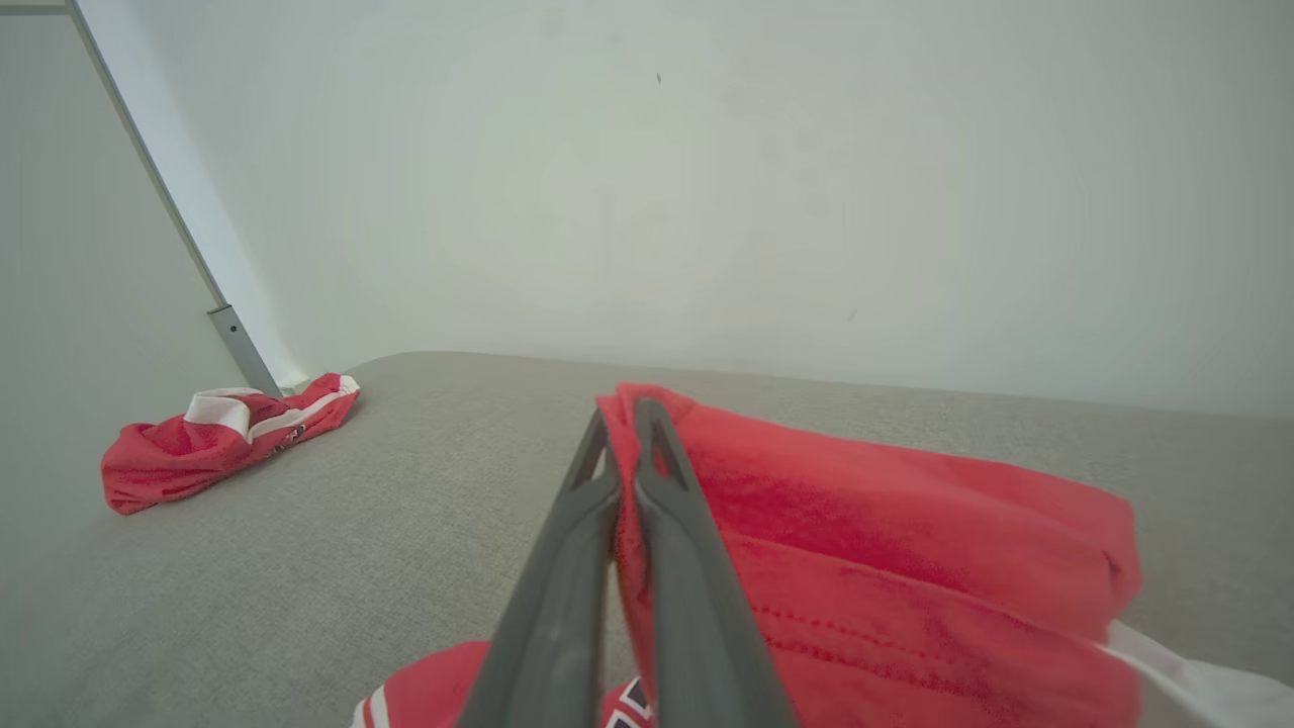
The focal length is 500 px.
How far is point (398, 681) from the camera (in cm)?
20.6
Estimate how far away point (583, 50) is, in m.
0.508
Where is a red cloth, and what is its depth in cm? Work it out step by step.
Location: (240, 426)
Opposite edges: (208, 392), (243, 467)
Span in the image = √((243 - 208)² + (467 - 392)²) = 83 px
True span ≈ 6.7 cm
Distance from the camera = focal length × true span / span in the image = 500 × 6.7 / 83 = 40.4 cm
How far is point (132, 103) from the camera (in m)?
0.840
